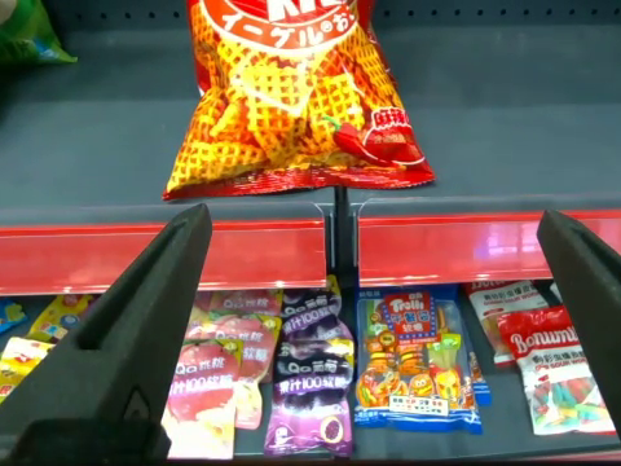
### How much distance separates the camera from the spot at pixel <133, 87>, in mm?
Its depth is about 371mm.

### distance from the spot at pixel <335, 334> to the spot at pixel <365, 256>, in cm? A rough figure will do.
That's roughly 43cm.

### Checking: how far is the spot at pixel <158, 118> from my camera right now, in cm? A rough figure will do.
Looks like 33cm.

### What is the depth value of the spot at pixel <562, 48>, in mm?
Around 400mm.

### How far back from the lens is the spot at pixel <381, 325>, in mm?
About 637mm.

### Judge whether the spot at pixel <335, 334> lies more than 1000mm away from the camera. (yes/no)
no

